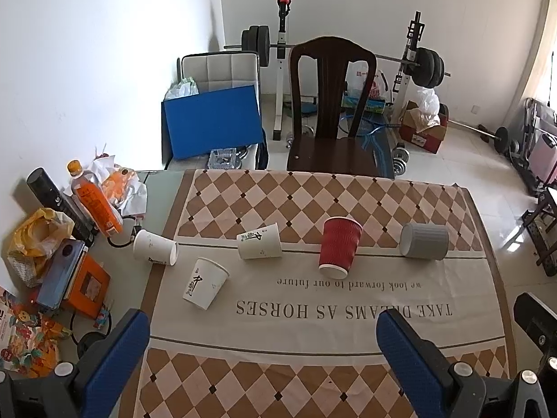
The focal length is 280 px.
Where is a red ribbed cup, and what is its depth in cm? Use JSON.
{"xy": [343, 232], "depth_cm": 55.6}
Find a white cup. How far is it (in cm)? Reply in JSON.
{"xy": [208, 277], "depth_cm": 52.6}
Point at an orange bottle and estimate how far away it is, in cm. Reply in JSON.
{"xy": [91, 195], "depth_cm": 53.2}
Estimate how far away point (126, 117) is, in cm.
85.3
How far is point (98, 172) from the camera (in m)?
0.678
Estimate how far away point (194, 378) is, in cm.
46.4
